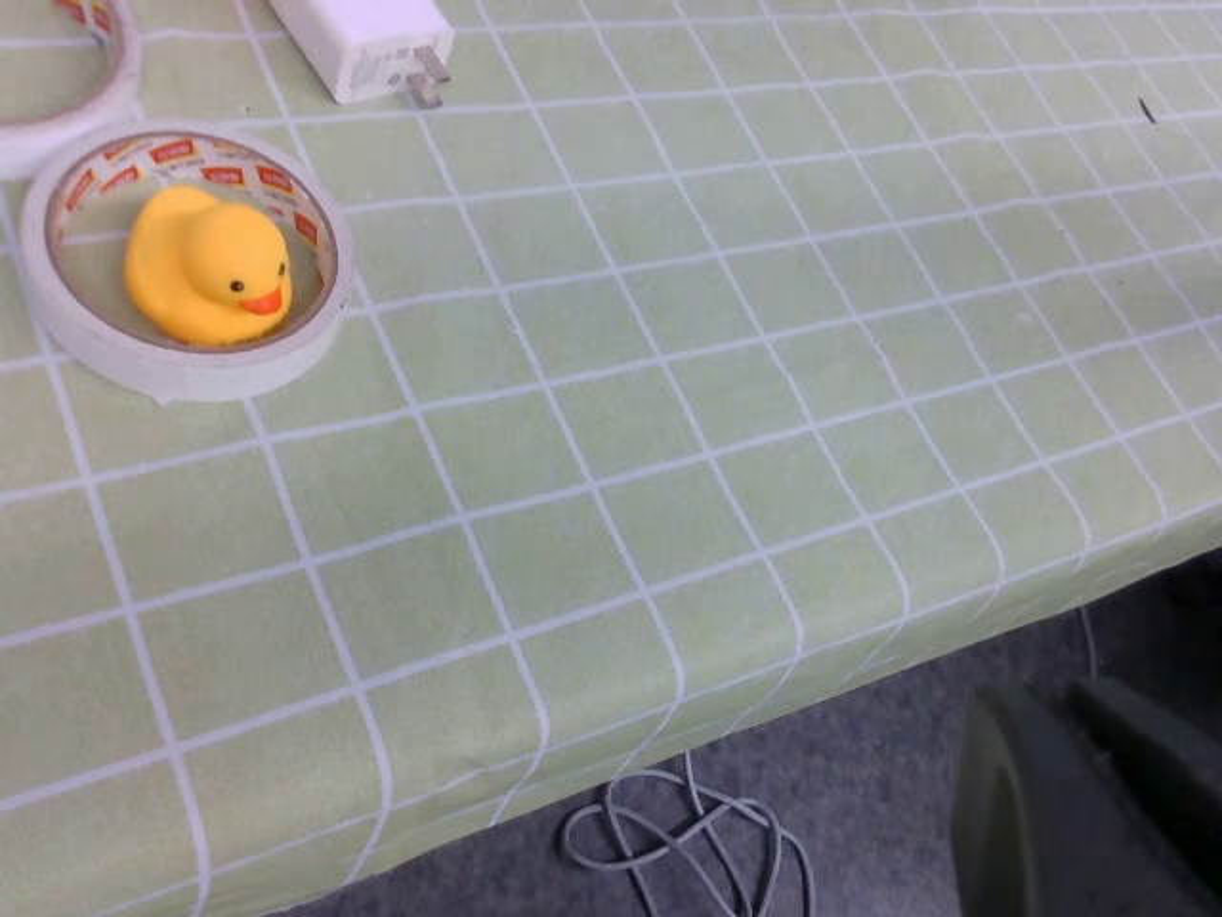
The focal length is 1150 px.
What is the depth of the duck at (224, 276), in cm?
32.1
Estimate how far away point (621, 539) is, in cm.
36.6
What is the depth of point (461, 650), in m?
0.328
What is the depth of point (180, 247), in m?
0.331
